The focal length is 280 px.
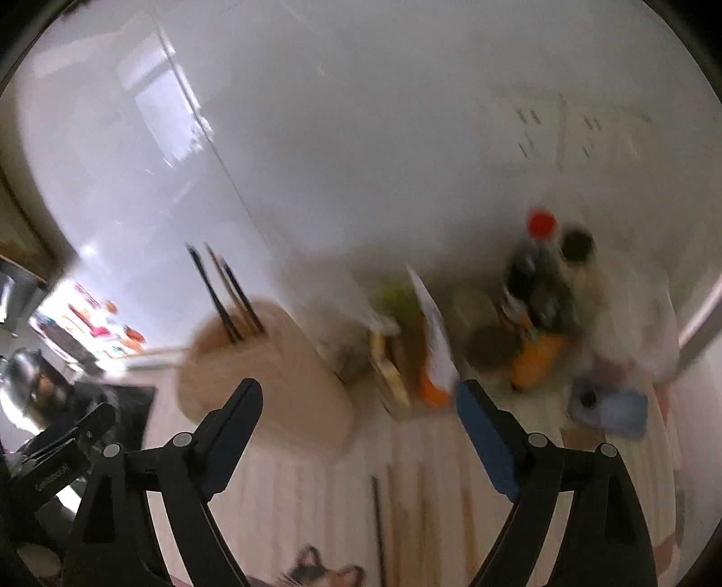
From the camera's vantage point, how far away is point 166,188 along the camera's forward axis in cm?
27.3

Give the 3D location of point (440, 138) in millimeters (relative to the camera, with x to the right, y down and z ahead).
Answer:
(83, -178, 245)

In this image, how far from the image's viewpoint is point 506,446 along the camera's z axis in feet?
0.213

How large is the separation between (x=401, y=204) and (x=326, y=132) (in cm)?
11.9

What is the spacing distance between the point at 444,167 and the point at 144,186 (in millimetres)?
381

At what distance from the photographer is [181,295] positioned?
41.1 centimetres

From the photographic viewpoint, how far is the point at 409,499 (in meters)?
0.295

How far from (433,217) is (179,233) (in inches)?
13.49

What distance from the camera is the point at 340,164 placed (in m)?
0.271

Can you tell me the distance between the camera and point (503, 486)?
0.203 feet

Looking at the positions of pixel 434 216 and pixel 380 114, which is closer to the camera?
pixel 380 114

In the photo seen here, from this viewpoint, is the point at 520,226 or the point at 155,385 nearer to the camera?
the point at 520,226

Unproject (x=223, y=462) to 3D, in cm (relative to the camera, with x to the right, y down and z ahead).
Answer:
(-4.2, 4.6, 6.8)

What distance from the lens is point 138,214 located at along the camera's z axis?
0.963 ft

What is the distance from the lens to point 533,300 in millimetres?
271

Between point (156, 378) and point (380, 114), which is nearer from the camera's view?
point (380, 114)

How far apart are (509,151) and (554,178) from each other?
0.076m
